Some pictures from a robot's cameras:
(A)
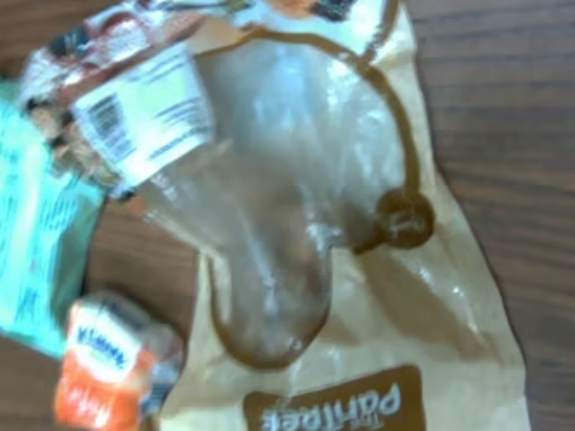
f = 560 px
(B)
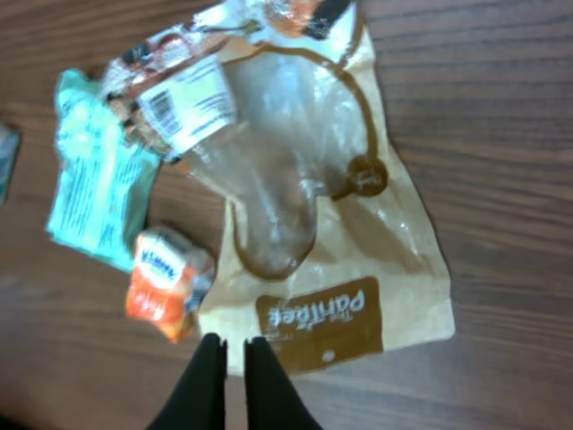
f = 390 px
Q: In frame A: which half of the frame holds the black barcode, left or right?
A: left
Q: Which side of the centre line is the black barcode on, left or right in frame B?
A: left
